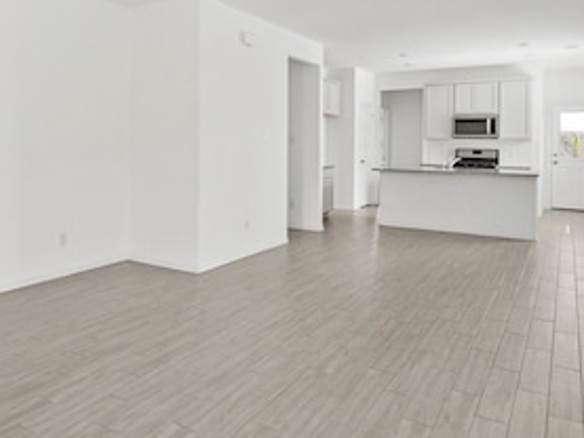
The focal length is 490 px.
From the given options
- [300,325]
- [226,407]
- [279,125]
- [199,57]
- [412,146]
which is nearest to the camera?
[226,407]

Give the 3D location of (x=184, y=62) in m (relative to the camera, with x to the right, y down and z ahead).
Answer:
(-1.13, -1.66, 4.79)

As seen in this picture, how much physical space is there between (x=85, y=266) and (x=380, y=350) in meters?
3.21

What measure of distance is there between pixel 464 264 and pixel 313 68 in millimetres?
3504

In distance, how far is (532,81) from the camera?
864cm

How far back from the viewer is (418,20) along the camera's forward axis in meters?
5.62

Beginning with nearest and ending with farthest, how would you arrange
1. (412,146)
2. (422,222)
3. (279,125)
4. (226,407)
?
(226,407)
(279,125)
(422,222)
(412,146)

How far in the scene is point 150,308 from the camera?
13.2 ft

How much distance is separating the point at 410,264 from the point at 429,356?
240 centimetres

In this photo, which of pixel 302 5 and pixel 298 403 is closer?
pixel 298 403

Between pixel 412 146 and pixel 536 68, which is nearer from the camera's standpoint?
pixel 536 68

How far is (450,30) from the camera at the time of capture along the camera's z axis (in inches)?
243

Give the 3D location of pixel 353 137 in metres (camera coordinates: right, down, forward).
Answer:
(1.16, -1.66, 9.33)

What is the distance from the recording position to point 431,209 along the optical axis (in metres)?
7.69

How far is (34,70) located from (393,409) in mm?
4073

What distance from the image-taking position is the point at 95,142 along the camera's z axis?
16.2 ft

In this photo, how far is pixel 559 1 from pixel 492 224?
3.32m

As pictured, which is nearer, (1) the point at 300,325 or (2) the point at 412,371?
(2) the point at 412,371

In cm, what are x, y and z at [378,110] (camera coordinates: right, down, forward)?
(183, -243, 1033)

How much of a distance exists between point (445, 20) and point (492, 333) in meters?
3.77

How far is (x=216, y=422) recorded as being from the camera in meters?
2.51

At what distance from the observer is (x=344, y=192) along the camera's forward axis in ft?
31.5

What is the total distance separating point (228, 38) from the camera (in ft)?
16.6
